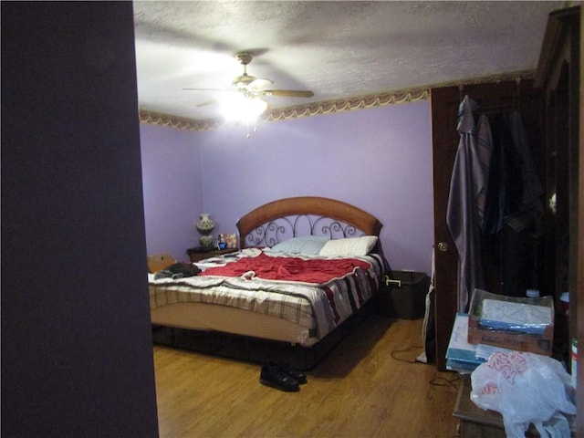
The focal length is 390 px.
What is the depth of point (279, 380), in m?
2.717
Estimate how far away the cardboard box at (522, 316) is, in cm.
143.6
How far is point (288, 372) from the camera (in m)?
2.807
